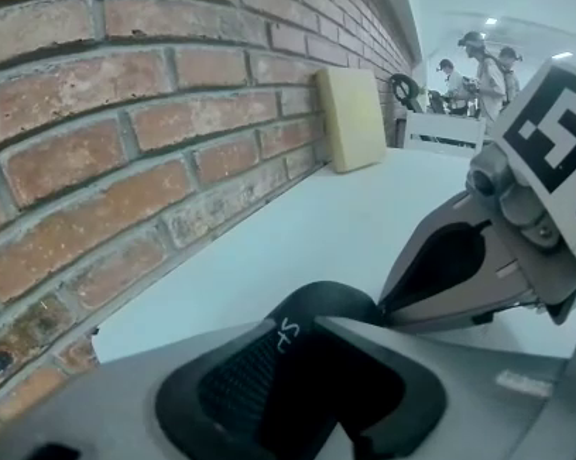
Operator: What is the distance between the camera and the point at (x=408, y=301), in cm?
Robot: about 13.5 cm
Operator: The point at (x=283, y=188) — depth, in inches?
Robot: about 15.5 in
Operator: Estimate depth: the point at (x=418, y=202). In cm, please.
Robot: about 32.7 cm
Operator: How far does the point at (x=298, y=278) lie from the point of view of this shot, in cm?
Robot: about 22.1 cm
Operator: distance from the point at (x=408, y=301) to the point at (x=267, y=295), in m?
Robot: about 0.127 m
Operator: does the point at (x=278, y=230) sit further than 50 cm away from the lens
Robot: no
